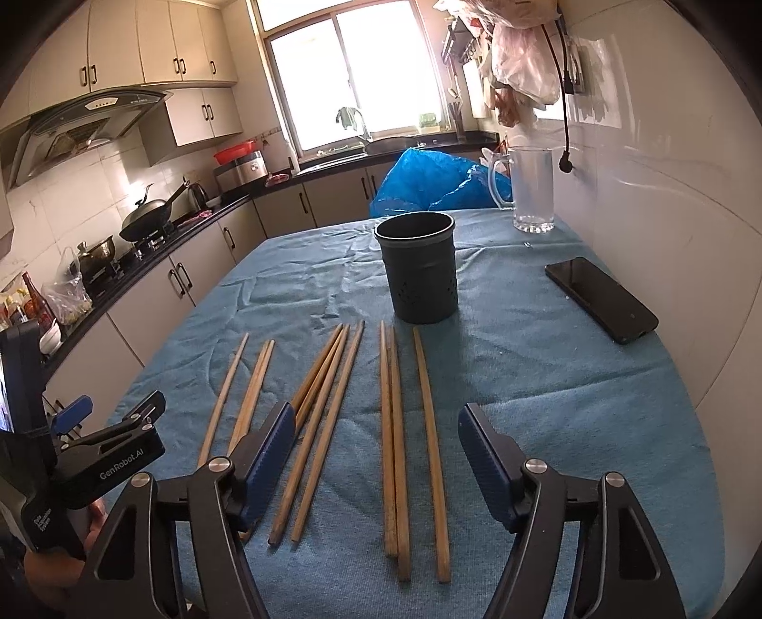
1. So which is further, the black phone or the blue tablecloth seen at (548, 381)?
The black phone
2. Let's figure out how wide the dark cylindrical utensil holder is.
~7.1 cm
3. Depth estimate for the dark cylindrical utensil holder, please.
~26.8 cm
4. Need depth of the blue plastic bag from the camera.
~79.0 cm
